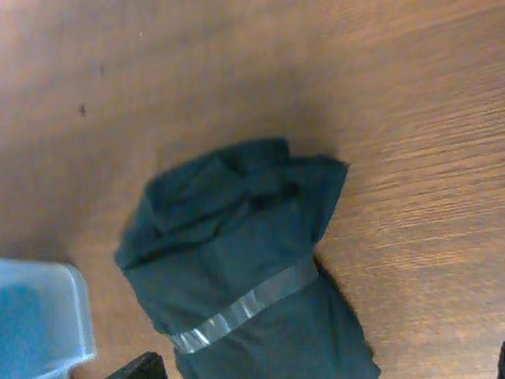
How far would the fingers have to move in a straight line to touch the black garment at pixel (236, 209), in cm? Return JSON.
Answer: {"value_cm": 14.3}
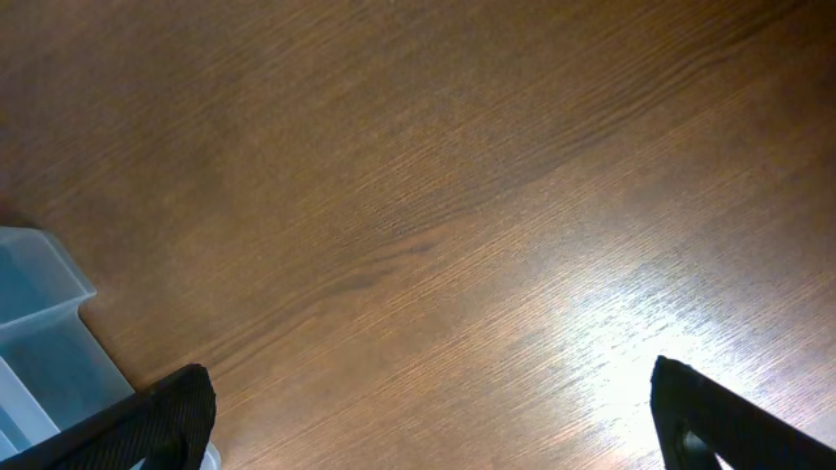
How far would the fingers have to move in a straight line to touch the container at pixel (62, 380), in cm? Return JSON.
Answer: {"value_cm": 30.3}
